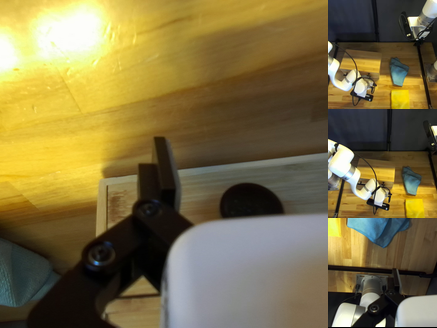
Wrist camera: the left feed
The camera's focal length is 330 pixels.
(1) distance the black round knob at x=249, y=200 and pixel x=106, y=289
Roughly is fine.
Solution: 99 mm
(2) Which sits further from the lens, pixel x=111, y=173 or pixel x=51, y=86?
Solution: pixel x=111, y=173
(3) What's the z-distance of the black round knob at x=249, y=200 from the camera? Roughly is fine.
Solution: 168 mm
